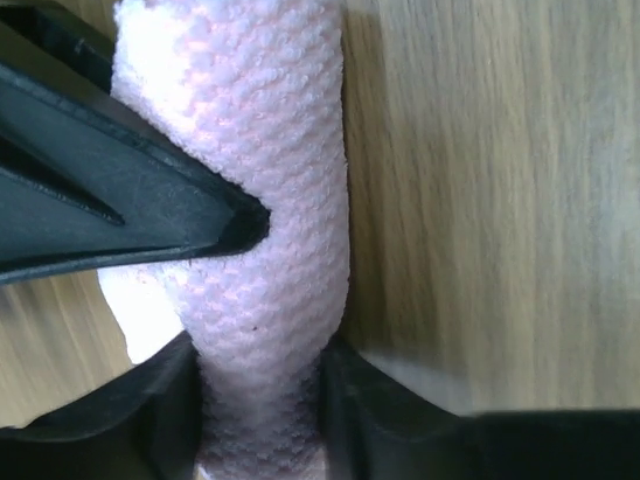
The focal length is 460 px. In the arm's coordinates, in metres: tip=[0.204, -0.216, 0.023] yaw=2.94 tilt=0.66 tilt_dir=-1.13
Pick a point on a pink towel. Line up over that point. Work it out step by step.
Pink towel: pixel (235, 75)
Spot straight below the gripper: (277, 317)
Gap right in the picture ≈ 0.009 m (as if seen from straight overhead; perspective puts the point's pixel left of the landing spot)
Gap up in the picture ≈ 0.075 m
Picture right, in the arm's axes = (cos(yaw), sin(yaw)) = (cos(2.94), sin(2.94)) = (-0.980, 0.200)
Picture up, in the arm's axes = (-sin(yaw), cos(yaw)) = (-0.200, -0.980)
Move = gap right × picture right + gap up × picture up = 0.009 × (-0.980, 0.200) + 0.075 × (-0.200, -0.980) = (-0.024, -0.072) m
Target = tip + move = (0.204, -0.216) + (-0.024, -0.072) = (0.180, -0.288) m
Distance to move = √((-0.024)² + (-0.072)²) = 0.076 m
Already lined up (within 0.02 m)? 0.076 ≥ 0.02, so no
